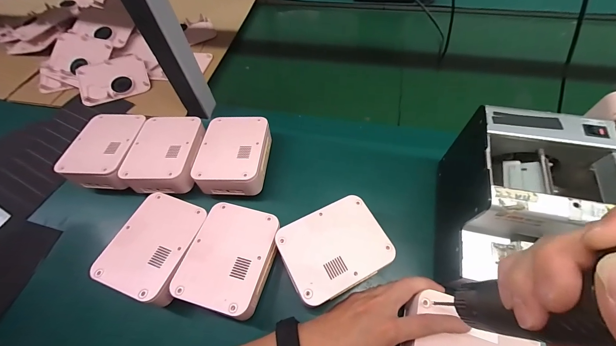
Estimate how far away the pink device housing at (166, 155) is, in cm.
43.1
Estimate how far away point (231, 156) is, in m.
0.40
